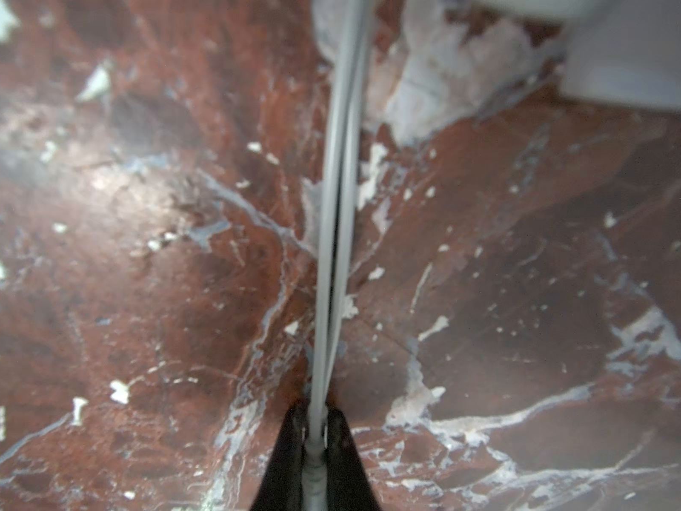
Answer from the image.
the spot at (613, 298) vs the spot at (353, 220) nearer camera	The spot at (353, 220).
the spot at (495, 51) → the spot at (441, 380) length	0.09 m.
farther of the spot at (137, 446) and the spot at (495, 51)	The spot at (137, 446).
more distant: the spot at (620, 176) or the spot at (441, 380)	The spot at (441, 380).
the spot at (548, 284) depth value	0.09 m.
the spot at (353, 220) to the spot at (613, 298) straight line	0.09 m.
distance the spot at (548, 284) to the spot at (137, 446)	0.13 m.
